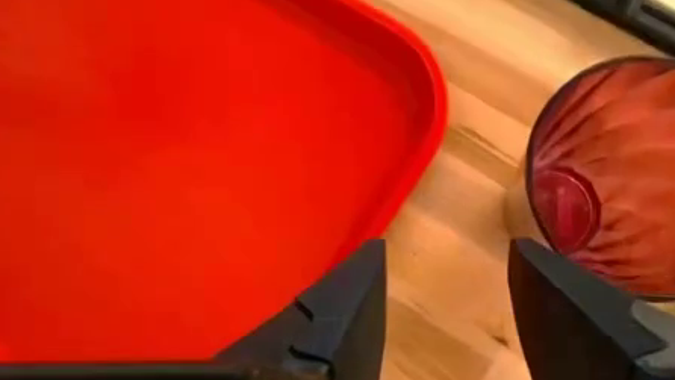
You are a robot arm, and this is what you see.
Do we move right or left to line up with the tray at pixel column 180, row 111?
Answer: left
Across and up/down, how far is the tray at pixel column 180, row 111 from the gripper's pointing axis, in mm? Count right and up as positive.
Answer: (-172, -27)
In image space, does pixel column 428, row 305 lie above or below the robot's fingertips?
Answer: below
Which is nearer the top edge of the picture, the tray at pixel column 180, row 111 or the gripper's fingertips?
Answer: the tray at pixel column 180, row 111
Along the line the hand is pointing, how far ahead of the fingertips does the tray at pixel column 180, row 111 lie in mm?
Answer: 248
